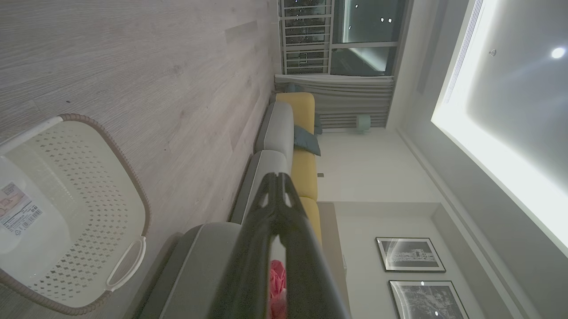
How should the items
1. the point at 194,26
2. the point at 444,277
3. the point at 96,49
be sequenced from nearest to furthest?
the point at 96,49
the point at 194,26
the point at 444,277

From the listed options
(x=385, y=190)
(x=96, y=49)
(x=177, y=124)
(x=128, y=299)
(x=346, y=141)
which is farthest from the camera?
(x=346, y=141)

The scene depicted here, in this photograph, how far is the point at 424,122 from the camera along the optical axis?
3.925m

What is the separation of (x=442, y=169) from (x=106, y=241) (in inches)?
164.55

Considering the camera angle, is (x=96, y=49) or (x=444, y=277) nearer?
(x=96, y=49)

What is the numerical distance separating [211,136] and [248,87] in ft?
3.327

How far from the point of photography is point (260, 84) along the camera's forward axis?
2.661 meters

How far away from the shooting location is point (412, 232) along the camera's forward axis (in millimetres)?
2886

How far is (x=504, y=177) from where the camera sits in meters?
2.455

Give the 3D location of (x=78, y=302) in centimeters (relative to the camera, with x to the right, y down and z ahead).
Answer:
(-34.5, 25.6, 34.5)

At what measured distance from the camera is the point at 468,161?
2.924 metres

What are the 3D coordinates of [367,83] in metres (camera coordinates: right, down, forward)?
(1.642, -1.336, 4.133)

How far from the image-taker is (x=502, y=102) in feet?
8.659

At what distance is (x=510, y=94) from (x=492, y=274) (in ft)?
7.051

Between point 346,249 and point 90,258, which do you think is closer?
point 90,258

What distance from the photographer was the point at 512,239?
2.133 meters

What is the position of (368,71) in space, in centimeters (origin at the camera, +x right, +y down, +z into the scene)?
(181.3, -170.3, 451.1)

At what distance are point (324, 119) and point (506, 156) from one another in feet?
9.319

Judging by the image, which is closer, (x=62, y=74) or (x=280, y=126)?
(x=62, y=74)

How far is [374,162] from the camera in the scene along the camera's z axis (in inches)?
143.07

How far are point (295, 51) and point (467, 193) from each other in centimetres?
366.4

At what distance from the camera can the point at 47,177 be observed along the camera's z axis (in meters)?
0.391

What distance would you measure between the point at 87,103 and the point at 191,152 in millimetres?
513
